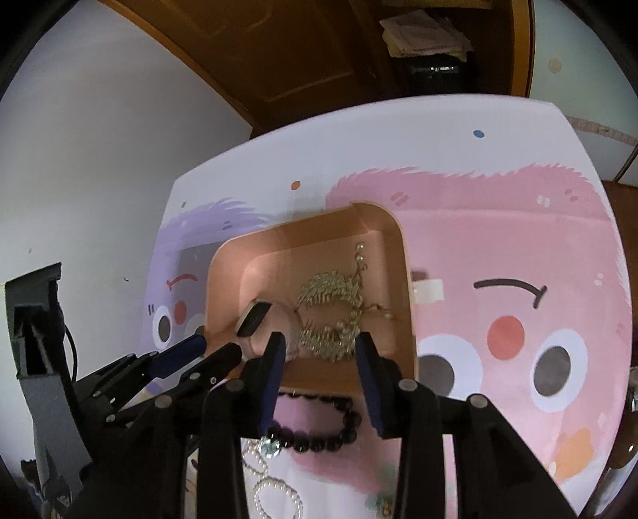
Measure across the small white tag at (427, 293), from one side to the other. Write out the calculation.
True size: about 1.6 cm
Opposite edges: (426, 279), (428, 304)
Apparent size = sqrt((428 - 426)^2 + (304 - 279)^2) = 25 px
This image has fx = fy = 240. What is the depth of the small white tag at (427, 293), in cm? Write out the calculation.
Depth = focal length * true size / apparent size = 240 * 1.6 / 25 = 15.4 cm
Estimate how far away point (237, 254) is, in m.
0.234
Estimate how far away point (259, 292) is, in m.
0.241
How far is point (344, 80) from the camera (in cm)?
98.2
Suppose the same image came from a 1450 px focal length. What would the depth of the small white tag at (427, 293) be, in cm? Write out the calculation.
Depth = focal length * true size / apparent size = 1450 * 1.6 / 25 = 92.8 cm
